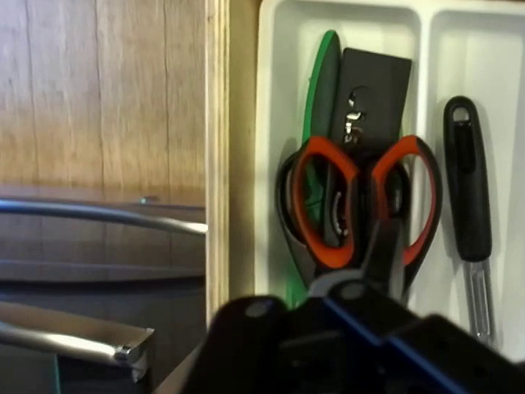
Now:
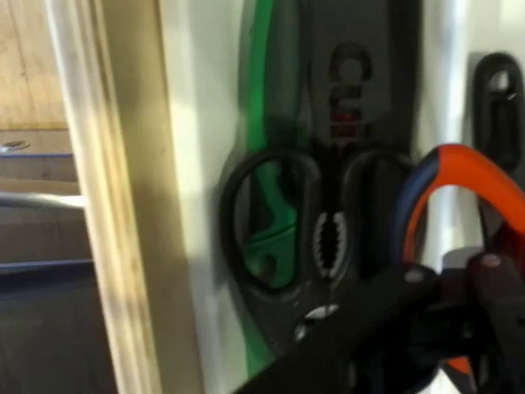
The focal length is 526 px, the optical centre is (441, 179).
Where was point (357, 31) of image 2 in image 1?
[370, 80]
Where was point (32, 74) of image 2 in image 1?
[172, 148]
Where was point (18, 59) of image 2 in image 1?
[165, 137]
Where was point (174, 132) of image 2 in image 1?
[257, 127]
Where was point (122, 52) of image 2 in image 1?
[236, 73]
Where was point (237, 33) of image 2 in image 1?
[301, 80]
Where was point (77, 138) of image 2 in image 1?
[209, 112]
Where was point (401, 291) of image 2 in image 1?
on the gripper
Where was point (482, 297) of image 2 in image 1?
on the gripper
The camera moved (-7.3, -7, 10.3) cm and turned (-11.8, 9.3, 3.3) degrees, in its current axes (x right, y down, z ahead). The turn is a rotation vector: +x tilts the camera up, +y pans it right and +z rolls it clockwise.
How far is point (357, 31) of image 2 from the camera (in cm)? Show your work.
Match in image 1: (370, 80)
Lens distortion: small
Corrected for the turn = (370, 80) rotated by (11.8, -9.3, -3.3) degrees = (263, -38)
Parallax in x = 263 - 357 = -94 px
Pixels from centre = 263 - 441 = -178 px
Depth = (focal length * move right - pixels from centre * move ahead) / parallax = (526 * (-7.3) - (-178) * 10.3) / (-94) = (-3839.8 - (-1833.4)) / (-94) = -2006.4 / (-94) = 21.3 cm
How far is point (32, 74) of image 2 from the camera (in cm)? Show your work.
Match in image 1: (172, 148)
Lens distortion: small
Corrected for the turn = (172, 148) rotated by (11.8, -9.3, -3.3) degrees = (37, 47)
Parallax in y = 47 - 74 = -27 px
Pixels from centre = 47 - 179 = -132 px
Depth = (focal length * move down - pixels from centre * move ahead) / parallax = (526 * (-7) - (-132) * 10.3) / (-27) = (-3682 - (-1359.6)) / (-27) = -2322.4 / (-27) = 86.0 cm
